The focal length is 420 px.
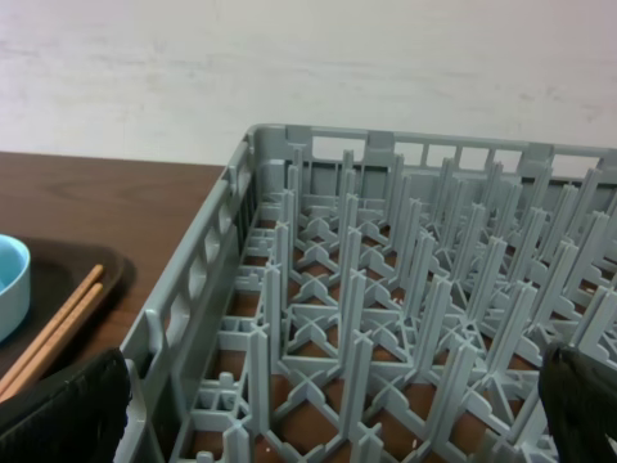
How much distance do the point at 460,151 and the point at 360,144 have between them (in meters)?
0.12

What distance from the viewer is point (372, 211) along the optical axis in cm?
48.6

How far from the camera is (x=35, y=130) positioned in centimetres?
60.5

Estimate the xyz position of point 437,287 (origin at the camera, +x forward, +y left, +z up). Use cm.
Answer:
(26.3, -8.3, -3.6)

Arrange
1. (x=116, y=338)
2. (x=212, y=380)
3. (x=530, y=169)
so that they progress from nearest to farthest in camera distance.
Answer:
(x=212, y=380) → (x=116, y=338) → (x=530, y=169)

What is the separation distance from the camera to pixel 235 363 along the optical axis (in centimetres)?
30.8

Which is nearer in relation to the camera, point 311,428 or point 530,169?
point 311,428

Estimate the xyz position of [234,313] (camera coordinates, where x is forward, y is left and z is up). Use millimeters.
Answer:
(347, 60, -67)

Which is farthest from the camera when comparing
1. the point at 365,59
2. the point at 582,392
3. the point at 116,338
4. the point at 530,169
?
the point at 365,59

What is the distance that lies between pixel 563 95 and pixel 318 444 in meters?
0.53

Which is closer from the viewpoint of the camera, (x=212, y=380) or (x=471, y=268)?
(x=212, y=380)

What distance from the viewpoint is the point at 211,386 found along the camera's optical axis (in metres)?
0.27

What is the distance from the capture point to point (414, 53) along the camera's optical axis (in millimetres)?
521

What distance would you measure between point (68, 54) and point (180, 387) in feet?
1.67

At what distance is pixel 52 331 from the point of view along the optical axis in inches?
12.44

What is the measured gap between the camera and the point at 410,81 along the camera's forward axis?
0.54 meters

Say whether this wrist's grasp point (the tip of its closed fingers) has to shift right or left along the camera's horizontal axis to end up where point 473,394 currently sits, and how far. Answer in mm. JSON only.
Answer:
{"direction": "right", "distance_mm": 107}

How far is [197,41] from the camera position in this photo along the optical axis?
53.1 cm

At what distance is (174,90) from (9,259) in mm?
314

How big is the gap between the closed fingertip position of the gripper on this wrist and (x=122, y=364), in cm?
4.7

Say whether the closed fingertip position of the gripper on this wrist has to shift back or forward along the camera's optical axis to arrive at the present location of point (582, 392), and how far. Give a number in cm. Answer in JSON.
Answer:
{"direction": "back", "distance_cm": 2.0}

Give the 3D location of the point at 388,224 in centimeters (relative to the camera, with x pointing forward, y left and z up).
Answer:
(47.8, -9.3, 0.8)

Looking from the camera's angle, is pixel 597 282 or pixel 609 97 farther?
pixel 609 97

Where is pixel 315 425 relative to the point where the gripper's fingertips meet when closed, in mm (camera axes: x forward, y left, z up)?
(171, -1, -89)

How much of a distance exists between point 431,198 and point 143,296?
1.044 feet

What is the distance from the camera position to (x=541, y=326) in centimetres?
33.1

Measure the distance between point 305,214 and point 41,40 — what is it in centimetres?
40.8
